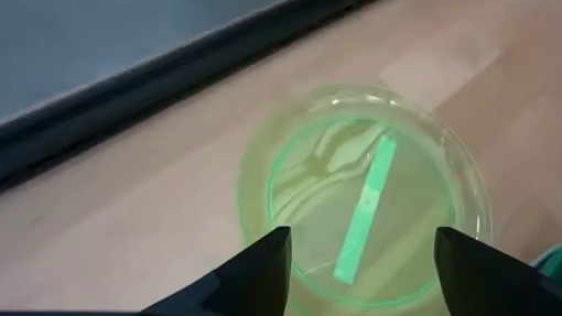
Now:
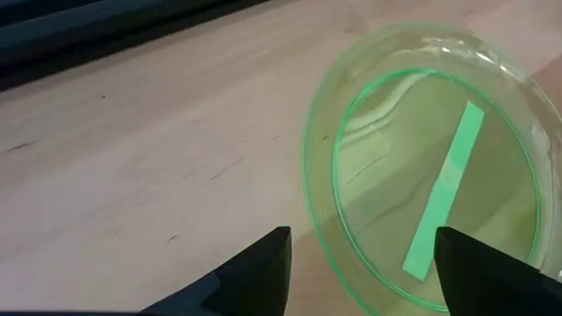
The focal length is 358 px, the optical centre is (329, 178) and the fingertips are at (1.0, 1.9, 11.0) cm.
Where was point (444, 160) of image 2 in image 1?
[363, 187]
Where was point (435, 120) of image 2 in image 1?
[354, 156]
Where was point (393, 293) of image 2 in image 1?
[326, 298]
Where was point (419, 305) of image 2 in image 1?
[351, 305]
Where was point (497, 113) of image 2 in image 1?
[409, 143]
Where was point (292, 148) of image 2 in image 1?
[232, 197]
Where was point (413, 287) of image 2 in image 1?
[345, 291]
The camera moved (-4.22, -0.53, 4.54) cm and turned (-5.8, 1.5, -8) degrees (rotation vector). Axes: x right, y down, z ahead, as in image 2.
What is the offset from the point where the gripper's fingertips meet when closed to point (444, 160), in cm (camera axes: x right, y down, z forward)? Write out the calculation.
In image 1: (363, 187)
Lens distortion: small
Corrected for the turn = (363, 187) rotated by (5.8, -1.5, 8) degrees = (355, 155)
Shift in x = 355 - 444 = -89 px
Pixels from centre = 355 - 329 = 26 px
Depth = (focal length * move right - pixels from centre * move ahead) / shift = (358 * (-4.22) - 26 * 4.54) / (-89) = (-1510.76 - 118.04) / (-89) = -1628.8 / (-89) = 18.3 cm
Right of the camera = (x - centre x) * depth / focal length = (444 - 329) * 18.3 / 358 = 5.9 cm
Down from the camera = (y - centre y) * depth / focal length = (160 - 178) * 18.3 / 358 = -0.9 cm
From the fingertips = (right, down, depth) - fingertips = (5.9, -0.9, 18.3) - (1.0, 1.9, 11.0) = (4.9, -2.8, 7.3) cm
Is that point where the fingertips would close? no
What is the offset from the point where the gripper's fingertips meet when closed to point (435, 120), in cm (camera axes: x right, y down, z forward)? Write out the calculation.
In image 1: (354, 156)
Lens distortion: small
Corrected for the turn = (354, 156) rotated by (5.8, -1.5, 8) degrees = (350, 123)
Shift in x = 350 - 435 = -85 px
Pixels from centre = 350 - 329 = 21 px
Depth = (focal length * move right - pixels from centre * move ahead) / shift = (358 * (-4.22) - 21 * 4.54) / (-85) = (-1510.76 - 95.34) / (-85) = -1606.1 / (-85) = 18.9 cm
Right of the camera = (x - centre x) * depth / focal length = (435 - 329) * 18.9 / 358 = 5.6 cm
Down from the camera = (y - centre y) * depth / focal length = (120 - 178) * 18.9 / 358 = -3.1 cm
From the fingertips = (right, down, depth) - fingertips = (5.6, -3.1, 18.9) - (1.0, 1.9, 11.0) = (4.6, -5.0, 7.9) cm
Is that point where the fingertips would close? no
